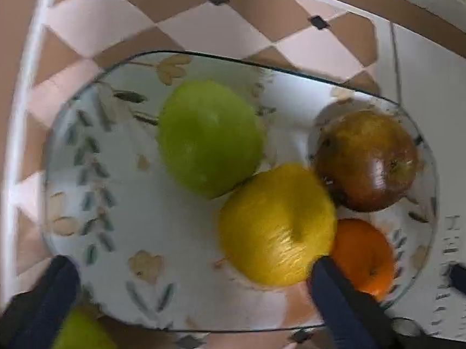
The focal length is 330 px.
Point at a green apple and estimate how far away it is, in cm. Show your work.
Pixel: (208, 136)
Opposite edges: (161, 107), (257, 171)
Apparent size = √((257 - 161)² + (171 - 107)²) = 115 px
True size ≈ 5.7 cm
Depth = focal length · true size / apparent size = 330 · 5.7 / 115 = 16.4 cm
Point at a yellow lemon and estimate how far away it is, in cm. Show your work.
Pixel: (277, 224)
Opposite edges: (237, 271), (320, 180)
Apparent size = √((320 - 237)² + (271 - 180)²) = 123 px
True size ≈ 6.0 cm
Depth = focal length · true size / apparent size = 330 · 6.0 / 123 = 16.1 cm
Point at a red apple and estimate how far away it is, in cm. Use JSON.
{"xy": [366, 158], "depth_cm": 16.2}
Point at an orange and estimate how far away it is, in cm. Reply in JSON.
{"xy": [364, 257], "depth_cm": 16.5}
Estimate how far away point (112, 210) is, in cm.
18.9
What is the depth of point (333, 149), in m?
0.18
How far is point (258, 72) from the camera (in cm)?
19.1
